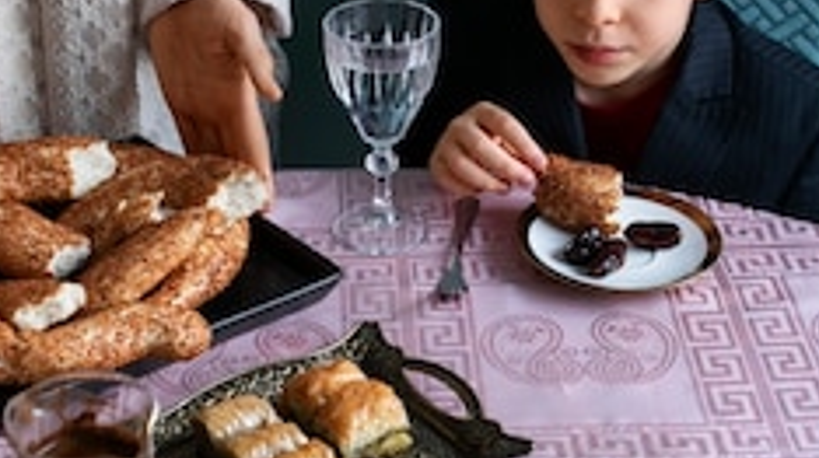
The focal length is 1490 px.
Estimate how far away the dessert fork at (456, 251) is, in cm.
145.9
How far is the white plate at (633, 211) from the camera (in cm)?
145.6
